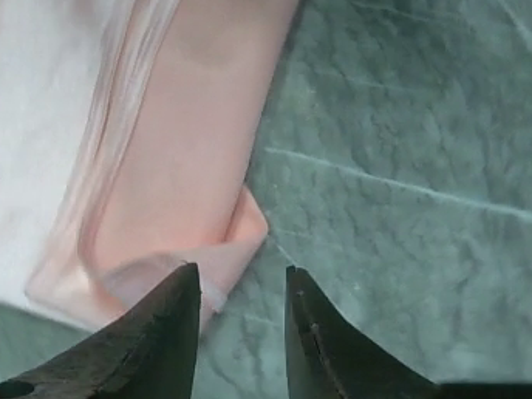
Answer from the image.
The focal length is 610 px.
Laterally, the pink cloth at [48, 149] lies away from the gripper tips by 9.0 cm left.
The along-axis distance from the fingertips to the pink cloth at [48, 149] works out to 11.1 cm.
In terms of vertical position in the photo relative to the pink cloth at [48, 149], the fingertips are further down.
